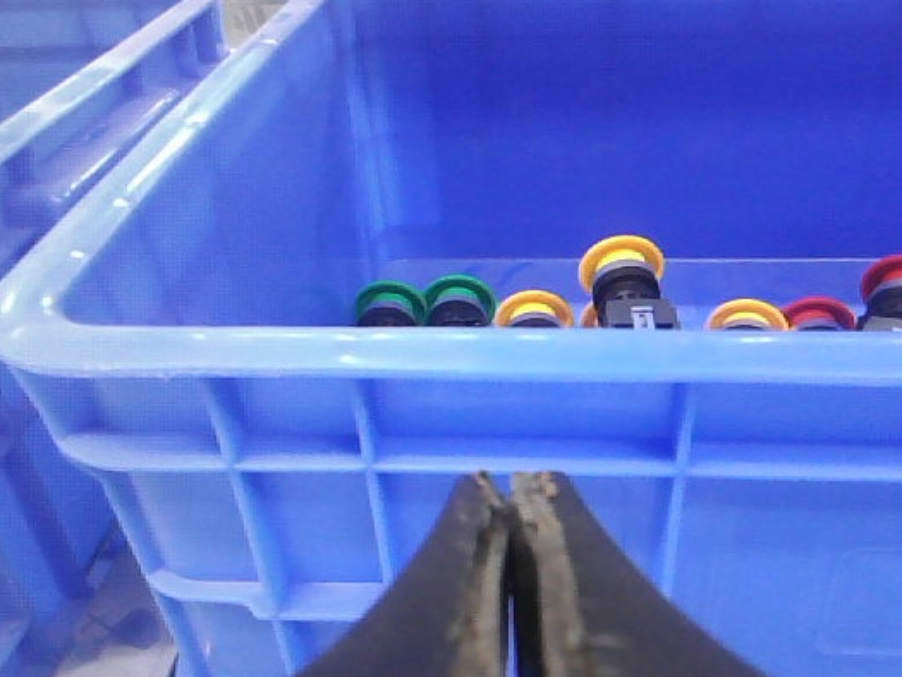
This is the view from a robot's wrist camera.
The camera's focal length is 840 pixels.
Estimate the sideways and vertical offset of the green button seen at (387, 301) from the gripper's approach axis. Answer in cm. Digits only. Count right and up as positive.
(-5.2, -5.2)
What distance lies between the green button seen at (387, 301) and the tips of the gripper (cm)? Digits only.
29.8
